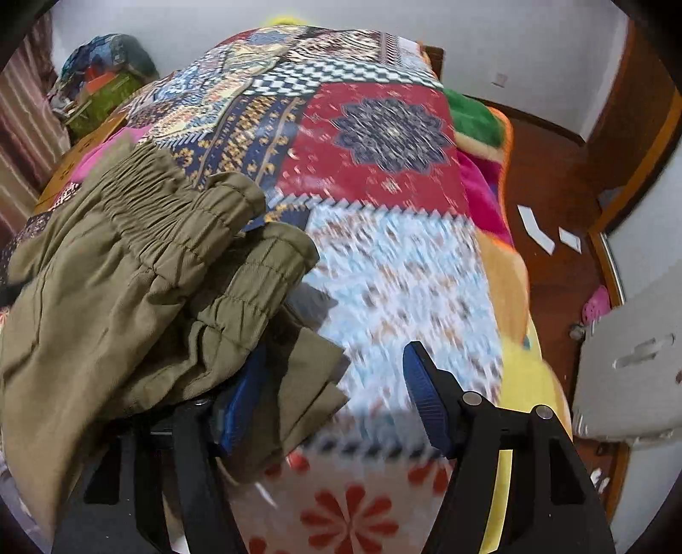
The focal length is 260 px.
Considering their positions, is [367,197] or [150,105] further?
[150,105]

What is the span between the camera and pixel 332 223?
0.581 ft

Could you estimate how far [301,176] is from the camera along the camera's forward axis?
19.8 cm

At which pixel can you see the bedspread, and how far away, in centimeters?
[384,273], 15.1 centimeters

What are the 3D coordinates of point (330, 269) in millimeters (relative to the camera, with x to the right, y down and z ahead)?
(-2, -8, 154)

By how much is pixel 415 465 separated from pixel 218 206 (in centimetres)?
13.5

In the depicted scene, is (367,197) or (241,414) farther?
(367,197)

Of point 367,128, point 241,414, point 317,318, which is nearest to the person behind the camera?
point 241,414

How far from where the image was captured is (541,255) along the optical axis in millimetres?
749

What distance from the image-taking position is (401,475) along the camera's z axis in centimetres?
8.9

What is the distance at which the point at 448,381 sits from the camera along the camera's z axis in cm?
8.1

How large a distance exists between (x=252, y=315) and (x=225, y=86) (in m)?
0.340

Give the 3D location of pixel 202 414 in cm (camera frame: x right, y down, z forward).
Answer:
(-3.9, 3.9, 6.5)

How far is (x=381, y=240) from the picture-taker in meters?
0.168

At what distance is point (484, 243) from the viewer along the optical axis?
7.02 inches

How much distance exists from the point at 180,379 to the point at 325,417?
0.065 meters

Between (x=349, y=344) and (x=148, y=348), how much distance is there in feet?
0.295

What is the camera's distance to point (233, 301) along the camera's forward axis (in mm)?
90
